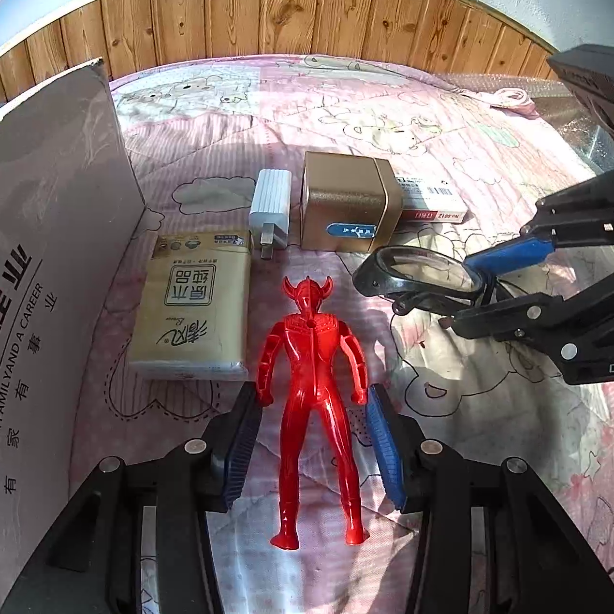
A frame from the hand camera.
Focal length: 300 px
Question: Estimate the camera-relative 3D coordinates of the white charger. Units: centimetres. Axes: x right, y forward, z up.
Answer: (-2.4, 15.5, 5.3)

